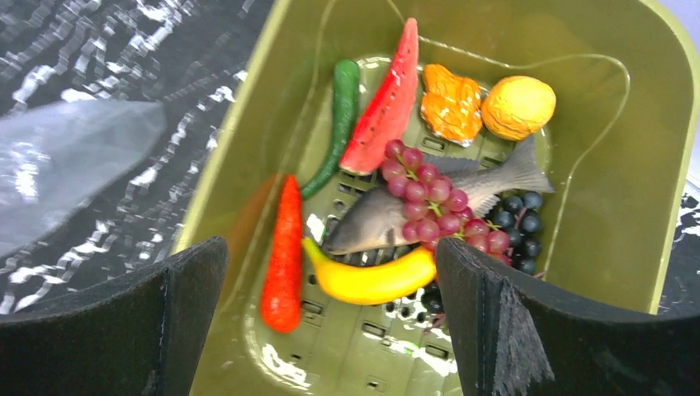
Lining my fingers up with the food at (413, 190) takes a sideways move of 6 centimetres to the right.
Seen from the wrist camera, the basket at (628, 165) is offset from the fingertips by 21 centimetres to the right.
Straight-line range from the fingertips to the banana at (371, 281): 17 centimetres.
Looking down the gripper's axis, the fingertips are behind the food at (413, 190) by 11 centimetres.
The remaining forward travel before the fingers are even with the basket at (628, 165) is 10 centimetres.
